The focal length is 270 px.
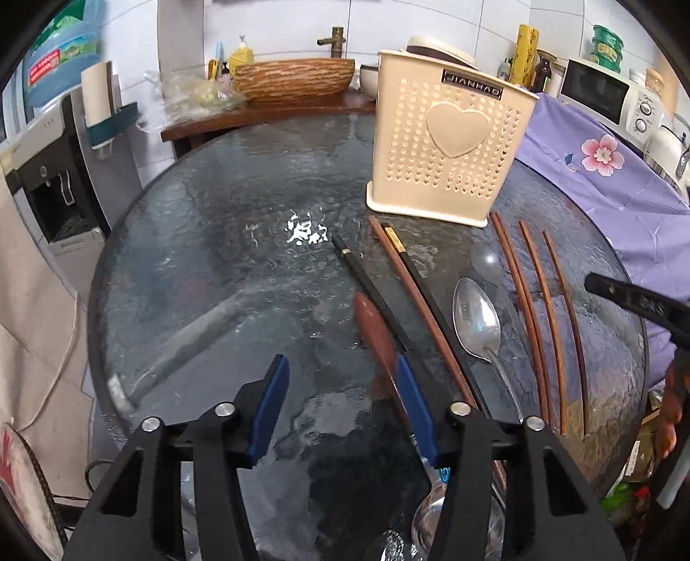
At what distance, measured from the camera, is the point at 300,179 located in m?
0.294

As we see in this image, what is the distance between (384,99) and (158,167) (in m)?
0.851

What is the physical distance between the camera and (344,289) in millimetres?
187

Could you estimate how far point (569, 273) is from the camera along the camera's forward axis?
0.222m

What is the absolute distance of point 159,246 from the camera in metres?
0.210

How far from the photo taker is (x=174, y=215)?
0.242 m

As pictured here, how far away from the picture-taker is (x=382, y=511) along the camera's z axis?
97 millimetres

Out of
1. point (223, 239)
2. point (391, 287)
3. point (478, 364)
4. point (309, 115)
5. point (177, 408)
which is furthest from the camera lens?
point (309, 115)

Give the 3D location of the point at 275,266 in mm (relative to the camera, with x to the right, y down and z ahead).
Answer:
(-53, -18, 198)

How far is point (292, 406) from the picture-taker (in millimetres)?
133

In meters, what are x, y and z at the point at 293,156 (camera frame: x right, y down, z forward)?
(-0.073, -0.191, 0.340)

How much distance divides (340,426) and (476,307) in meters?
0.111

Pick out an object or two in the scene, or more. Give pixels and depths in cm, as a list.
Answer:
- raised heart [449, 143]: 18.6 cm
- silver metal spoon [477, 319]: 15.5 cm
- wooden-handled metal spoon [375, 332]: 15.1 cm

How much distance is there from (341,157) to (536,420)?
37.2 centimetres

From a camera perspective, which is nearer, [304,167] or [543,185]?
[304,167]

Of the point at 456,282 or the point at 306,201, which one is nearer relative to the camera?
the point at 456,282

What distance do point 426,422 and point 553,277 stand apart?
0.802 ft

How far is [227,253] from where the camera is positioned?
0.206m
